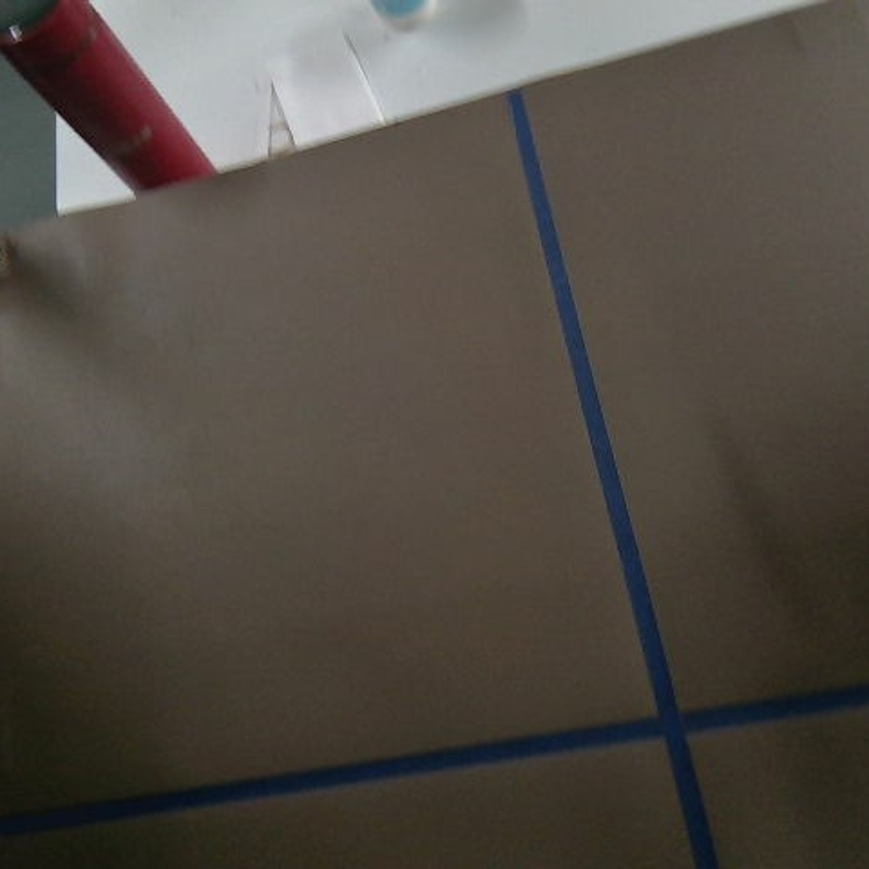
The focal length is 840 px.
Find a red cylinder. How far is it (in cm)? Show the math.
Pixel: (67, 53)
Edge pixels: (64, 116), (127, 54)
Size in the image = sqrt((127 - 64)^2 + (116 - 54)^2) = 88 px
Actual size: about 6.3 cm
Depth = focal length * actual size / size in the image = 840 * 6.3 / 88 = 60.1 cm
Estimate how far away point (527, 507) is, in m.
0.445
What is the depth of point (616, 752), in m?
0.401
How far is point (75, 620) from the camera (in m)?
0.485
